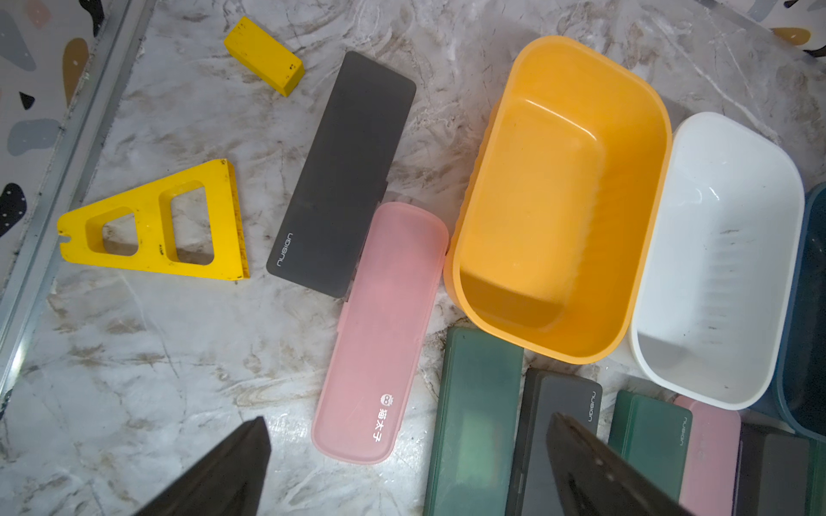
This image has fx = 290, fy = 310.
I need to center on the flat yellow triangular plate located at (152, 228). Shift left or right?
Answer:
left
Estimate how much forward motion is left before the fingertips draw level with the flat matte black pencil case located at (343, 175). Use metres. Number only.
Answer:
0.193
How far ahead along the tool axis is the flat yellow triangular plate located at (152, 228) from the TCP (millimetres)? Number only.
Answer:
156
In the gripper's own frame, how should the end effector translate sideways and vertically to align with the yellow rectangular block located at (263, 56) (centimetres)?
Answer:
left 12.7 / up 12.8
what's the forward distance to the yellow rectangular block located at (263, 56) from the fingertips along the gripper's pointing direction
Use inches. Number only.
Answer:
9.5
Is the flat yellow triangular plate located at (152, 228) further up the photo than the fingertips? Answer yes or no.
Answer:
yes
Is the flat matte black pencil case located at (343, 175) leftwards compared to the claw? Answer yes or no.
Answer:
yes
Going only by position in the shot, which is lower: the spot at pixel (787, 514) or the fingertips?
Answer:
the spot at pixel (787, 514)
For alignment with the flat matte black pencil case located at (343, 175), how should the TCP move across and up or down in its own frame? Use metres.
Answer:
left 0.056 / up 0.042
